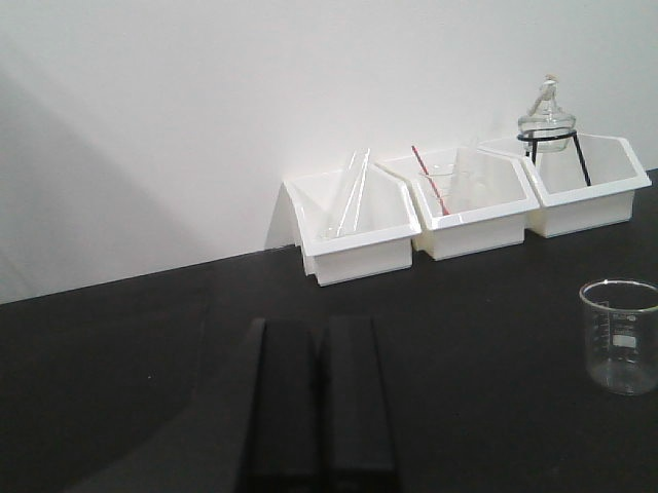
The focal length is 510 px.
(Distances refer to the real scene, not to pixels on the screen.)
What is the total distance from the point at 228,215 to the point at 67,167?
250mm

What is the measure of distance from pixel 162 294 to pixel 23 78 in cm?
36.7

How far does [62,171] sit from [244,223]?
28.4cm

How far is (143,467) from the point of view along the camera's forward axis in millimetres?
66

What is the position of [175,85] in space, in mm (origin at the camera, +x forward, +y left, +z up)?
(767, 214, 208)

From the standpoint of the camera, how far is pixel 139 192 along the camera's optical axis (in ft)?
2.62

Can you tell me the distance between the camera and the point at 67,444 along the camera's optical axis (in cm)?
44.0

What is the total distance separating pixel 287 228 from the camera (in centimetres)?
85.3

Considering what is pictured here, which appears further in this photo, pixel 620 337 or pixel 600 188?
pixel 600 188

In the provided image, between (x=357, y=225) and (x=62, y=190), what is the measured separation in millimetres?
457

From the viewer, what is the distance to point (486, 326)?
50.7cm

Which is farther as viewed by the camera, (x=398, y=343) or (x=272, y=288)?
(x=272, y=288)

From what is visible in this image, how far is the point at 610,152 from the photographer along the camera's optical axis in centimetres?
72.0

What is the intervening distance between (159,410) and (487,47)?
0.72 m

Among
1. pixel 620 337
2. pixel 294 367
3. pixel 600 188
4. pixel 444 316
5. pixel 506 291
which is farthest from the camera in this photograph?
pixel 600 188

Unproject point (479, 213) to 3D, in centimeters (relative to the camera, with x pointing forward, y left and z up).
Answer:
(65.7, -20.8, 1.4)

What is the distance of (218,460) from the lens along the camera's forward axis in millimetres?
67

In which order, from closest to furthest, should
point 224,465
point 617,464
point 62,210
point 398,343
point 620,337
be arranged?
point 224,465
point 617,464
point 620,337
point 398,343
point 62,210

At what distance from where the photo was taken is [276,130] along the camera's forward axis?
2.654 ft

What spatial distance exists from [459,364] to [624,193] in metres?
0.40

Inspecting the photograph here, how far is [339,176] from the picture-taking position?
838 millimetres

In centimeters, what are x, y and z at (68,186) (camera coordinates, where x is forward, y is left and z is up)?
(78.1, 38.0, 5.7)

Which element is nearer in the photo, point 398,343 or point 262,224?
point 398,343
